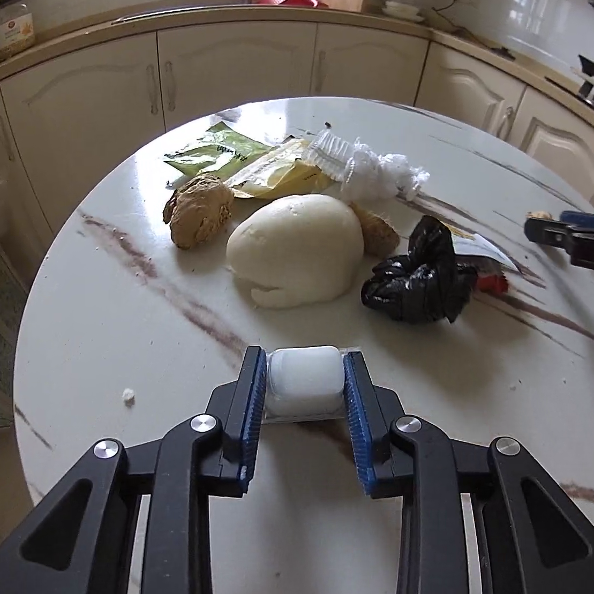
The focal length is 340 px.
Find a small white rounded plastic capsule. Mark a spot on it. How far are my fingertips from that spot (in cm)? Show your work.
Where the fingertips would meet: pixel (304, 362), depth ≈ 13.1 cm
Small white rounded plastic capsule: pixel (305, 376), depth ≈ 11.3 cm
Ahead = object depth - fingertip depth = 11.3 - 13.1 = -1.8 cm
Right of the fingertips ≈ 0.0 cm
Down from the fingertips ≈ 0.1 cm
Total distance = sqrt(ahead^2 + right^2 + down^2) = sqrt((-1.8)^2 + 0.0^2 + 0.1^2) = 1.8 cm
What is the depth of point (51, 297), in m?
0.146
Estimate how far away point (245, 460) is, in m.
0.071
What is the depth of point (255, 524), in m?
0.093
